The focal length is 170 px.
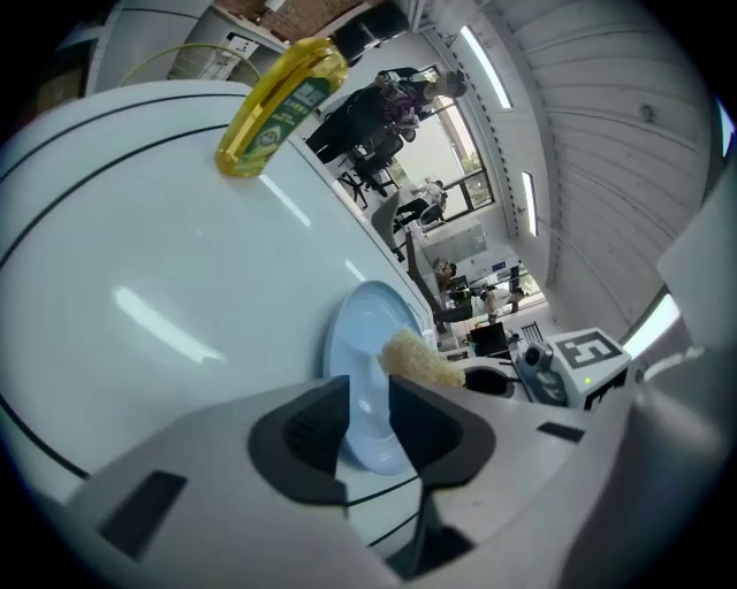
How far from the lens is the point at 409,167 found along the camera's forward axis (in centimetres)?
345.4

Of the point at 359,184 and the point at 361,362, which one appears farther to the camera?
the point at 359,184

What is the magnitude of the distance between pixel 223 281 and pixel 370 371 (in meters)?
0.190

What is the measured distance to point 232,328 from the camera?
0.109 metres

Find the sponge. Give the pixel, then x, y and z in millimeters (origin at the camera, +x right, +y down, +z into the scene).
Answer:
(416,359), at (42, 58, 146)

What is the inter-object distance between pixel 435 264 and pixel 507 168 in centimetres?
280.6

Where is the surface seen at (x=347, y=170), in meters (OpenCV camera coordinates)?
(-0.356, -2.072, 2.538)

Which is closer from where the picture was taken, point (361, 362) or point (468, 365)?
point (468, 365)

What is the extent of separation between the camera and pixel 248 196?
5.81 inches

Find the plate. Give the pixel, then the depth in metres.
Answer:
[366,357], 0.220 metres

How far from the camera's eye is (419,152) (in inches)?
125.42

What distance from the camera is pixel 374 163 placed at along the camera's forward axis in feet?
6.025

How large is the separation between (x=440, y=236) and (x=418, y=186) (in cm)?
133.6

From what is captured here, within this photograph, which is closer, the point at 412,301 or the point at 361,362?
the point at 361,362

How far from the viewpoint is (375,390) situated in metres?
0.211

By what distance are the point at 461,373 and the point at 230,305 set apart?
199 mm

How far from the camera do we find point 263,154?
13.2cm

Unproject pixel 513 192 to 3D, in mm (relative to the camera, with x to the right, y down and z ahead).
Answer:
(3413, -2414, 3054)

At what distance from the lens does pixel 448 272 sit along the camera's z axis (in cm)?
354.0
